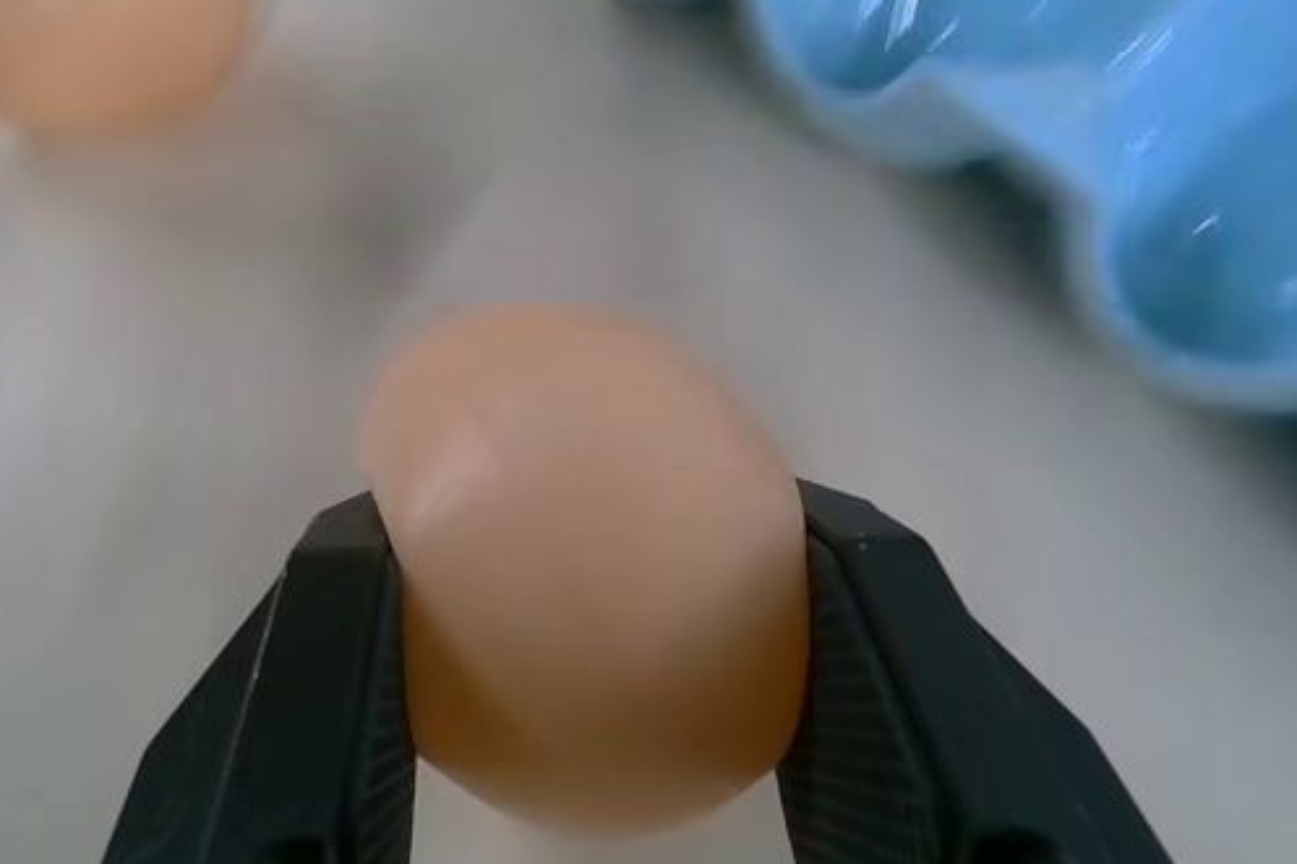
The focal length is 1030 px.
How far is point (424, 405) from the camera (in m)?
0.085
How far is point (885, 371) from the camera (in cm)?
12.9
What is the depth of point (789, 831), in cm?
8.2
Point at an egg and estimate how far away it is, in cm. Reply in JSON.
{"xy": [593, 520], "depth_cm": 7.5}
